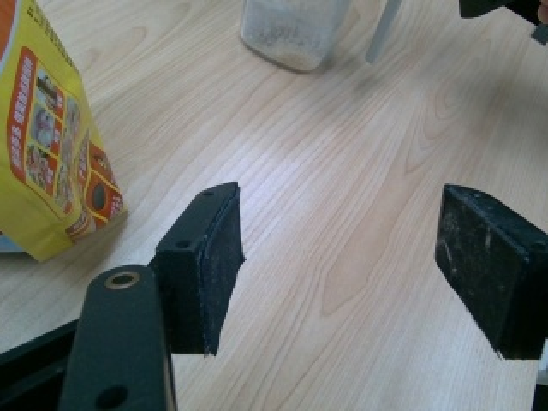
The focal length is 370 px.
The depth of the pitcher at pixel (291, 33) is 27.4 cm.
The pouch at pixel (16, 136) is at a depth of 11.9 cm.
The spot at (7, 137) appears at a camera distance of 11.5 cm.
